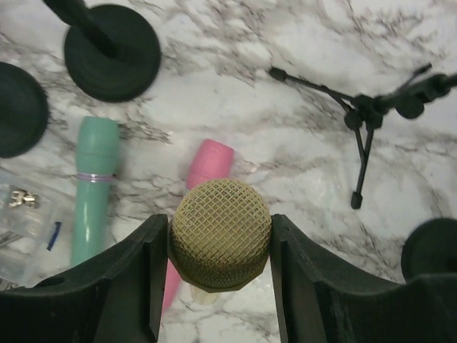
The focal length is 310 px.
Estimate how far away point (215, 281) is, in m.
0.127
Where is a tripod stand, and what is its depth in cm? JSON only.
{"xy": [409, 98], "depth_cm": 23.5}
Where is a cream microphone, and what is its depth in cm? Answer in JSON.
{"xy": [221, 223], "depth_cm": 12.7}
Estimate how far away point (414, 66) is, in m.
0.388
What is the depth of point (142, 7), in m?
0.363
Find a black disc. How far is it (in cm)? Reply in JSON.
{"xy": [119, 78], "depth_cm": 35.2}
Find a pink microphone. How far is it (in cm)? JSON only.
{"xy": [212, 161], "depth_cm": 33.5}
